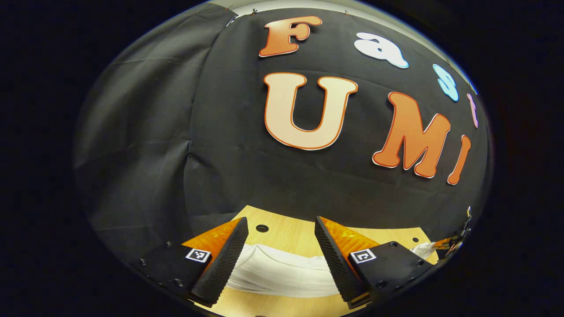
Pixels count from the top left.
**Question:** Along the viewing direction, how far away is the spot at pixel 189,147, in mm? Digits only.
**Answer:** 525

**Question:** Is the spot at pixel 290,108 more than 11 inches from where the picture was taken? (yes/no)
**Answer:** Yes.

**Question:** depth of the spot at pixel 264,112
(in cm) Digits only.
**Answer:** 52.7

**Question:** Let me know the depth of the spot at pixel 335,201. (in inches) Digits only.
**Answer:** 22.0

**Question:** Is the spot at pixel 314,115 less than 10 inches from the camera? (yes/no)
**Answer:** No.

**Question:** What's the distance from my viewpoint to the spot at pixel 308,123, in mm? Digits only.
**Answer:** 483

